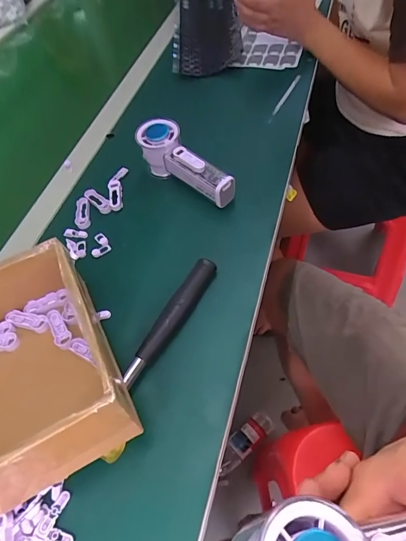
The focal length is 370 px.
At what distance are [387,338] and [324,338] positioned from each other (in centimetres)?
8.1

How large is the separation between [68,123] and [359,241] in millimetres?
1219

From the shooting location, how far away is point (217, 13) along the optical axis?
2.453ft

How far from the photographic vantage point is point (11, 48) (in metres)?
0.909

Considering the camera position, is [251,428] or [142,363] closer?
[142,363]

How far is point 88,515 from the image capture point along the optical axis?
303 millimetres

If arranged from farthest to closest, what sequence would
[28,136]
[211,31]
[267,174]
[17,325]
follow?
[28,136]
[267,174]
[211,31]
[17,325]

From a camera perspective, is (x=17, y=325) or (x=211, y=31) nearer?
(x=17, y=325)

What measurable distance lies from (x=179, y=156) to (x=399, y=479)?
0.393 metres

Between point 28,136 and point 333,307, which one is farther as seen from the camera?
point 28,136

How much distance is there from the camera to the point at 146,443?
0.336 m

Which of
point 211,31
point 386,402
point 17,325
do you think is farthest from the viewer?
point 211,31

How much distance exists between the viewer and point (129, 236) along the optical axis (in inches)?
18.18

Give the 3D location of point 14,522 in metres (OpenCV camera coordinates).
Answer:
(-0.153, 0.205, 0.296)

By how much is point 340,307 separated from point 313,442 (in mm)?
200

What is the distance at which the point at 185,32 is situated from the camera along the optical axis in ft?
2.295

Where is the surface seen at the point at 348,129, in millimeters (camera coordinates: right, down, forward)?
(257, -250, 646)

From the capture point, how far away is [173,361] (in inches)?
14.47

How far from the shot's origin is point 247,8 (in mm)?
568

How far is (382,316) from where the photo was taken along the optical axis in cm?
50.2

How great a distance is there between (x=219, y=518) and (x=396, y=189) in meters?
0.810

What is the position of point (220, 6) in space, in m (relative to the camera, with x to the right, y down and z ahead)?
(0.035, -0.543, 0.751)

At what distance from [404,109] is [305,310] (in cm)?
33.8
